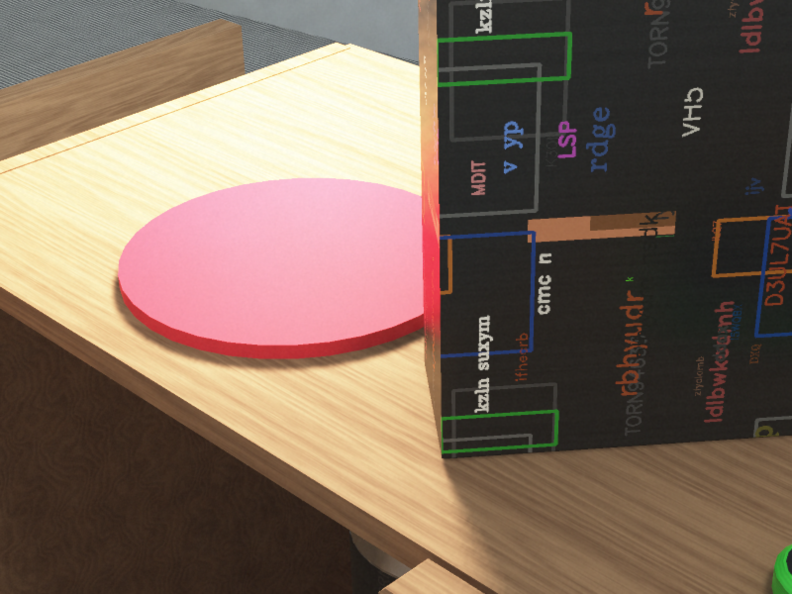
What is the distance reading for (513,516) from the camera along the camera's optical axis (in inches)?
12.02

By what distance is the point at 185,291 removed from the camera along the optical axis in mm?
384

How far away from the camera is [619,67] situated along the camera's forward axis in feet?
0.92

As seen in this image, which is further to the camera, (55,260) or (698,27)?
(55,260)

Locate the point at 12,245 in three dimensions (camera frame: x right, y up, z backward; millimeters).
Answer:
(-109, 15, -418)

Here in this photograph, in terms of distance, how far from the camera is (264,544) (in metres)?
0.61

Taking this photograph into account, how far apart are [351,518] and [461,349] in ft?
0.14

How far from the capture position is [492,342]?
0.31 meters

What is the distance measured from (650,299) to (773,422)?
0.146ft

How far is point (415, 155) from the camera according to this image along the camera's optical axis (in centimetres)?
46.4

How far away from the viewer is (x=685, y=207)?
29.6 cm

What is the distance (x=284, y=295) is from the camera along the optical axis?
1.248ft

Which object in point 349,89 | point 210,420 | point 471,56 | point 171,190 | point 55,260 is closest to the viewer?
point 471,56

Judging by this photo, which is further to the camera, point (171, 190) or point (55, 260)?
point (171, 190)

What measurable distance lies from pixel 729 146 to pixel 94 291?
0.18m

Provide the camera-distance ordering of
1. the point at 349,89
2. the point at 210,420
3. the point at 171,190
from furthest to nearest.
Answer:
the point at 349,89 → the point at 171,190 → the point at 210,420

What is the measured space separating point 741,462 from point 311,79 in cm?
25.6

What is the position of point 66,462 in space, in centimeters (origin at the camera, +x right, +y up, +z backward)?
(-11.6, -5.9, -52.0)

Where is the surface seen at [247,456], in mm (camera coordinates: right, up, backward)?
(-34, -36, -335)

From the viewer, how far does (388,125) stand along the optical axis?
486 millimetres

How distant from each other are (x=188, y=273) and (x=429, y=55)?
0.407 ft

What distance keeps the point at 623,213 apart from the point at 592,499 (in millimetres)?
61
